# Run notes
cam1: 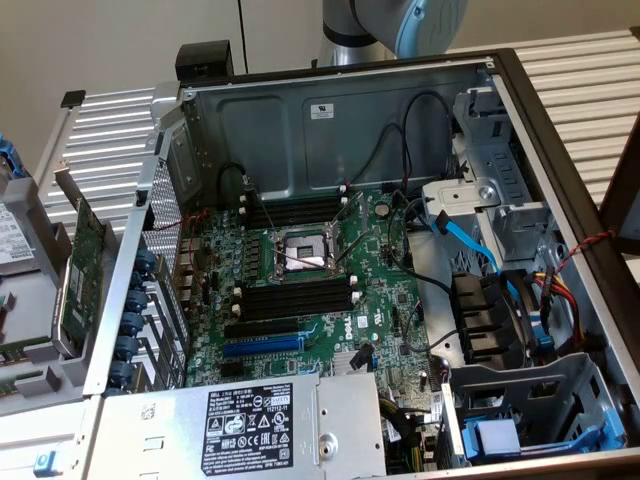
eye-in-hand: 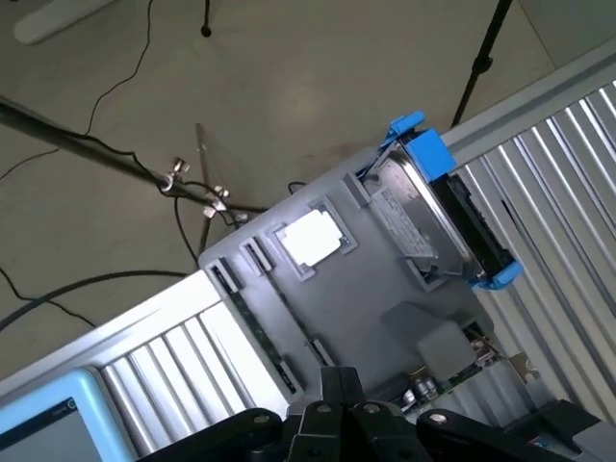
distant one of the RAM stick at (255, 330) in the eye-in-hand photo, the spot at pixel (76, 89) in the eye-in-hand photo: the spot at pixel (76, 89) in the eye-in-hand photo
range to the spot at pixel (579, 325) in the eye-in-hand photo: 14.6 inches
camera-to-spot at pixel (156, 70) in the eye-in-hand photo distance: 49.3 inches
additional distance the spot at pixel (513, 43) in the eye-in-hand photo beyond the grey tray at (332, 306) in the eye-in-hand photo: 36.3 inches
